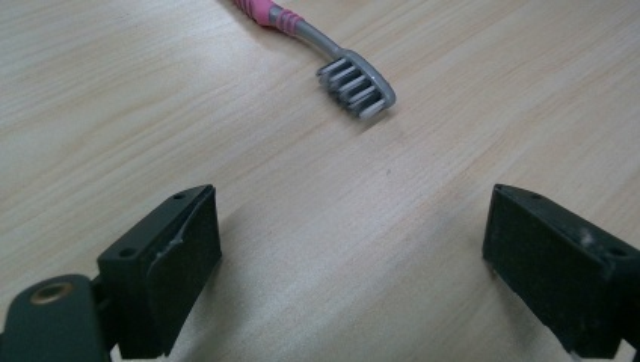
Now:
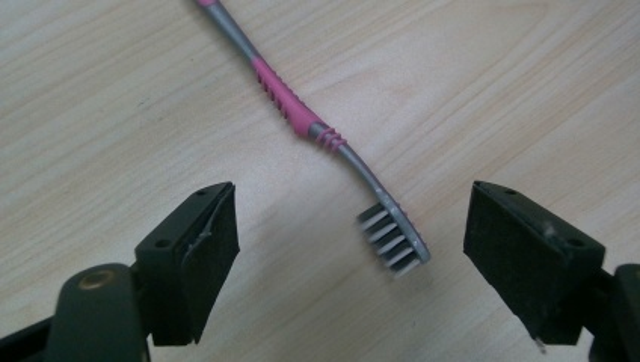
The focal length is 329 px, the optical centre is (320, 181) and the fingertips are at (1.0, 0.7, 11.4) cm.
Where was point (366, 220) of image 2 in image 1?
[323, 68]
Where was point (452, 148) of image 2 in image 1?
[407, 33]
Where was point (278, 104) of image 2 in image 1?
[243, 5]
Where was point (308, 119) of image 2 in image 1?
[267, 5]
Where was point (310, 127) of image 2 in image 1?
[270, 13]
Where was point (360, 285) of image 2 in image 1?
[324, 140]
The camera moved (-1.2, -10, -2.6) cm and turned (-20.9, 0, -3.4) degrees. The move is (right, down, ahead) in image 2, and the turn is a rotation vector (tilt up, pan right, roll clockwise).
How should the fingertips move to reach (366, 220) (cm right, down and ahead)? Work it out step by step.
Match in image 1: (323, 68)
Lens distortion: small
Corrected for the turn = (323, 68) rotated by (20.9, 0, 3.4) degrees = (336, -93)
Shift in y = -93 - 220 = -313 px
Pixels from centre = -93 - 181 = -274 px
Depth = (focal length · move down - pixels from centre · move ahead) / shift = (329 · (-10) - (-274) · (-2.6)) / (-313) = (-3290 - 712.4) / (-313) = -4002.4 / (-313) = 12.8 cm
Right of the camera = (x - centre x) · depth / focal length = (366 - 320) · 12.8 / 329 = 1.8 cm
Down from the camera = (y - centre y) · depth / focal length = (220 - 181) · 12.8 / 329 = 1.5 cm
From the fingertips = (right, down, depth) - fingertips = (1.8, 1.5, 12.8) - (1.0, 0.7, 11.4) = (0.8, 0.8, 1.4) cm
Between the fingers? maybe
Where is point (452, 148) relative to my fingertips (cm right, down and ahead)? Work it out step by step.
Match in image 1: (407, 33)
Lens distortion: small
Corrected for the turn = (407, 33) rotated by (20.9, 0, 3.4) degrees = (447, -141)
Shift in y = -141 - 148 = -289 px
Pixels from centre = -141 - 181 = -322 px
Depth = (focal length · move down - pixels from centre · move ahead) / shift = (329 · (-10) - (-322) · (-2.6)) / (-289) = (-3290 - 837.2) / (-289) = -4127.2 / (-289) = 14.3 cm
Right of the camera = (x - centre x) · depth / focal length = (452 - 320) · 14.3 / 329 = 5.7 cm
Down from the camera = (y - centre y) · depth / focal length = (148 - 181) · 14.3 / 329 = -1.4 cm
From the fingertips = (right, down, depth) - fingertips = (5.7, -1.4, 14.3) - (1.0, 0.7, 11.4) = (4.7, -2.1, 2.9) cm
Between the fingers? no
